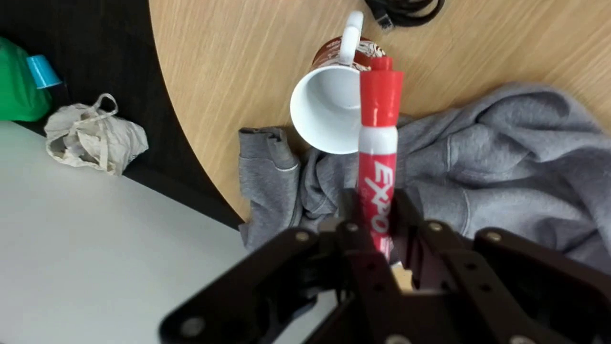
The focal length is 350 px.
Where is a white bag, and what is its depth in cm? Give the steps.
Pixel: (97, 135)
Endpoints: (65, 164), (116, 116)
Apparent span = √((116 − 65)² + (164 − 116)²) = 70 px
Physical span ≈ 30.1 cm
Distance from the camera = focal length × physical span ÷ apparent span = 350 × 30.1 ÷ 70 = 150.5 cm
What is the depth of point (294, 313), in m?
0.117
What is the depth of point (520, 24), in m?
0.328
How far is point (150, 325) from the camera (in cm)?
124.7
